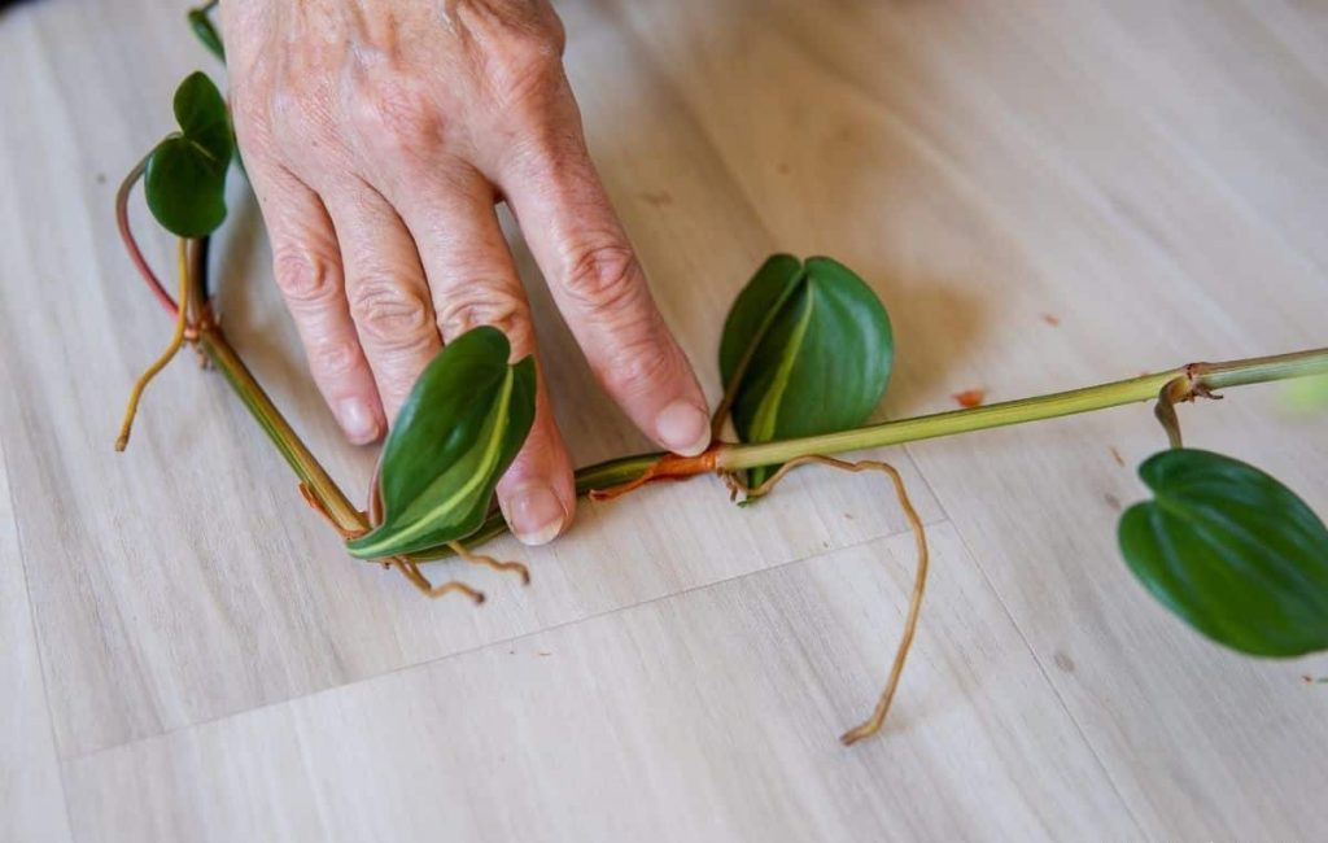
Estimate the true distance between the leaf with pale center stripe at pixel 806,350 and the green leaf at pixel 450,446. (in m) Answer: Best guess: 0.101 m.
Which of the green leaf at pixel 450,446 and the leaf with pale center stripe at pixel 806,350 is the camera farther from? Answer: The leaf with pale center stripe is further.
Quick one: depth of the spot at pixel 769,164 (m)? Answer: It's roughly 0.525 m from the lens.
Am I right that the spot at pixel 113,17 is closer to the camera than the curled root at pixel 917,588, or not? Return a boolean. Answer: false
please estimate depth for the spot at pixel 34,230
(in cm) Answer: The camera is 50.1 cm from the spot at pixel 34,230.
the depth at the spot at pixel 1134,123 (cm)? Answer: 53.9 cm.
